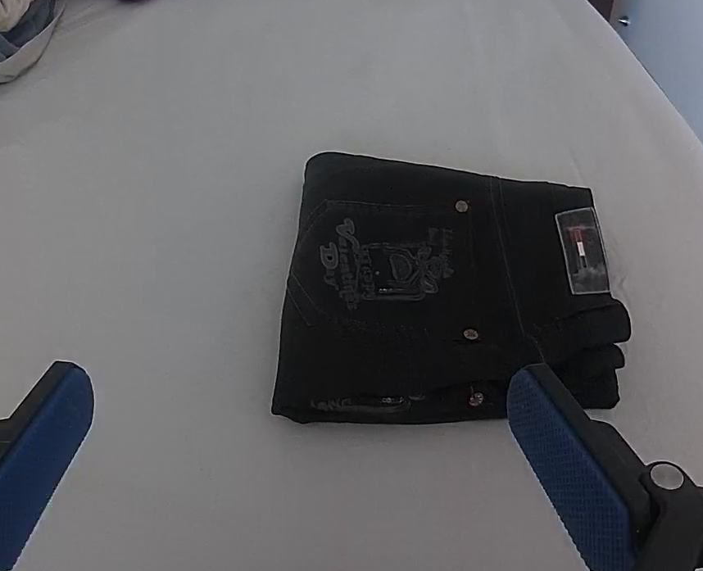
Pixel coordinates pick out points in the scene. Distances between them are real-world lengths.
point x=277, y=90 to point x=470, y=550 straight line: 0.531 meters
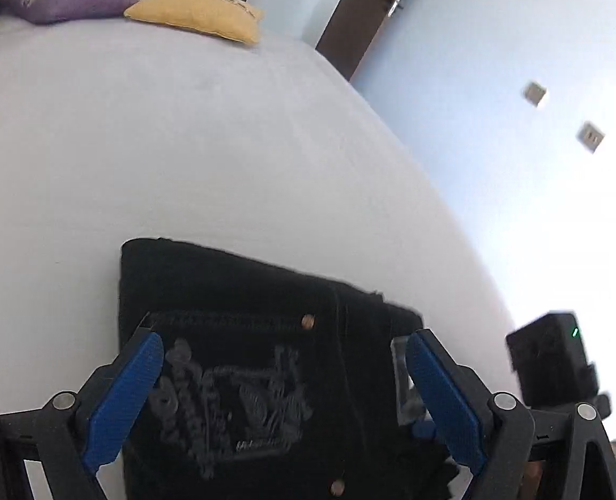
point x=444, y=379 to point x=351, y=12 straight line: 2.886 meters
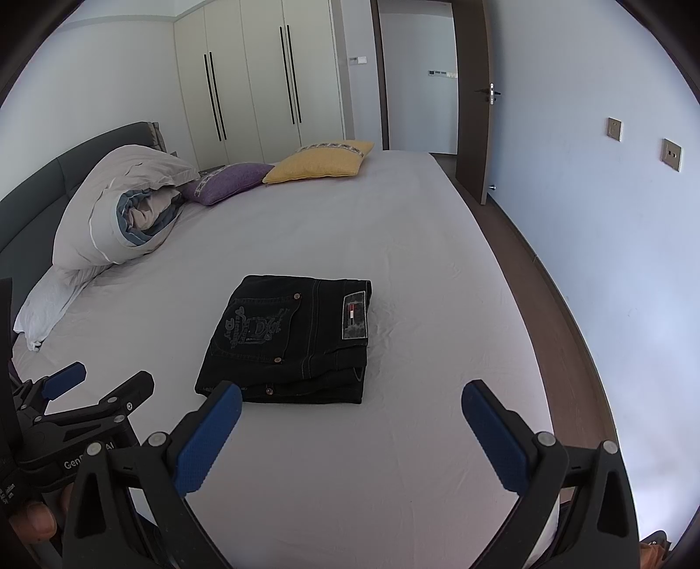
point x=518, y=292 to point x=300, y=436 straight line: 1.328 meters
